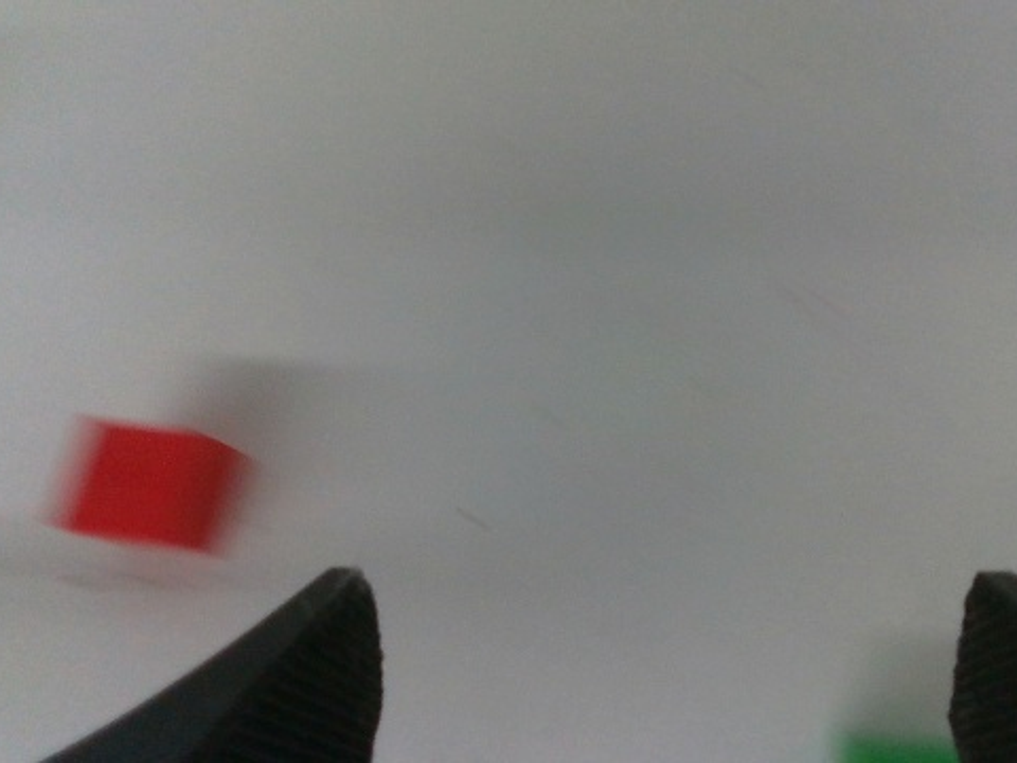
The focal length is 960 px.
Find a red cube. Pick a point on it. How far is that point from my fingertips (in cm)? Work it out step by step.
Where the fingertips would meet: pixel (661, 644), depth ≈ 11.9 cm
Red cube: pixel (153, 497), depth ≈ 41.1 cm
Forward = object depth - fingertip depth = 41.1 - 11.9 = 29.2 cm
Right of the fingertips ≈ -19.9 cm
Down from the fingertips ≈ 1.6 cm
Total distance = √(forward² + right² + down²) = √(29.2² + (-19.9)² + 1.6²) = 35.4 cm
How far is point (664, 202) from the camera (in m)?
0.490
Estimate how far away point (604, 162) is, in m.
0.499
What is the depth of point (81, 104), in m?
0.531
